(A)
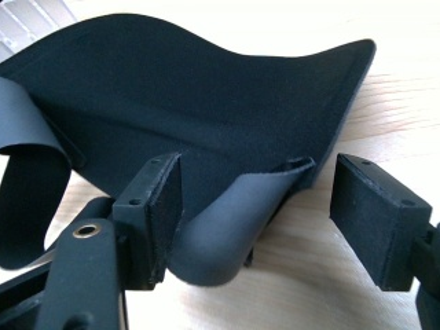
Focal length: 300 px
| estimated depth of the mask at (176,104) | 203 mm. |
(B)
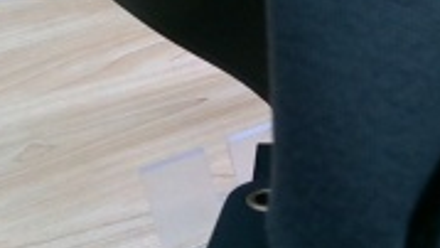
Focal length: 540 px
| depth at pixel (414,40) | 53 mm. |
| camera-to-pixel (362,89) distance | 55 mm. |
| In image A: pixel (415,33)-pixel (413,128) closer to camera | Pixel (413,128). |
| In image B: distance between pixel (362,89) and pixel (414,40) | 7 mm. |
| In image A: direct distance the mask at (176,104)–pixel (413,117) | 140 mm. |
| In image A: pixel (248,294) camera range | 132 mm. |
